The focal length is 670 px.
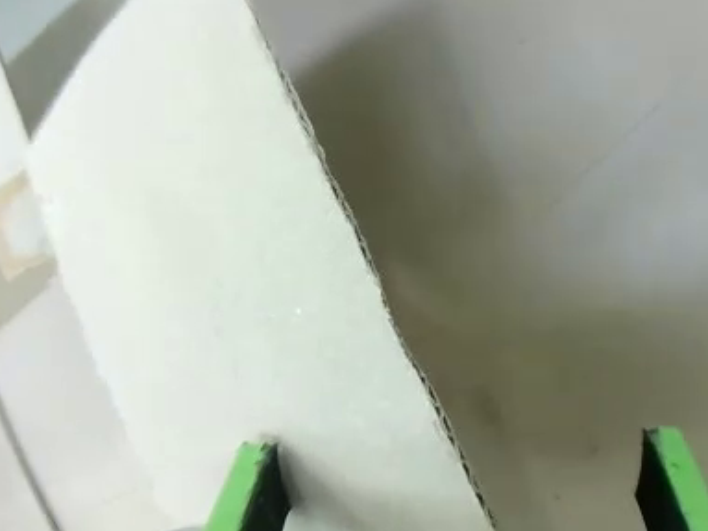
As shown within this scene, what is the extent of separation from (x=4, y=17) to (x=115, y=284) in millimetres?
1867

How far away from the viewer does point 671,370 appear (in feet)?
0.765

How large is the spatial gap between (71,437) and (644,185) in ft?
1.102

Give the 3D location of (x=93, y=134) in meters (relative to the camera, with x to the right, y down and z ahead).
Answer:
(-0.075, -0.037, 0.178)

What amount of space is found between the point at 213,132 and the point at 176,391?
0.240 ft

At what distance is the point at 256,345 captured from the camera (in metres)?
0.151

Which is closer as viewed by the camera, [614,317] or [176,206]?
[176,206]

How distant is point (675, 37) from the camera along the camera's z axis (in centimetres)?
22.2

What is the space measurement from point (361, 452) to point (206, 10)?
10.2cm

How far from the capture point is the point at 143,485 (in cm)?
34.6

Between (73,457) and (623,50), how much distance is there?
0.363m

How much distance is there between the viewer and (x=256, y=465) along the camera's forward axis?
14.3 centimetres

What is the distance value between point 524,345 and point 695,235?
0.079 m

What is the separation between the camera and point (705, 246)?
22.5 cm

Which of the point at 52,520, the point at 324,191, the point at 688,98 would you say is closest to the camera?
the point at 324,191

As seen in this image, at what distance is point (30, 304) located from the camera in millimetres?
371

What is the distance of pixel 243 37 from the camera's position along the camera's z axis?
13.6 centimetres

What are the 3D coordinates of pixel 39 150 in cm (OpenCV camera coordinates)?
(-10.4, -3.7, 20.3)

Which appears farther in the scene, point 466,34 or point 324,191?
point 466,34

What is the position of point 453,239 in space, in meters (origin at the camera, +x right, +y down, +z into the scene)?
(0.040, -0.010, 0.265)

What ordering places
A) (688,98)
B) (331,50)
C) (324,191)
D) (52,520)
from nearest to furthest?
(324,191) < (688,98) < (331,50) < (52,520)

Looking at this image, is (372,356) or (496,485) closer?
(372,356)

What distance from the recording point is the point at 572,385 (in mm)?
250
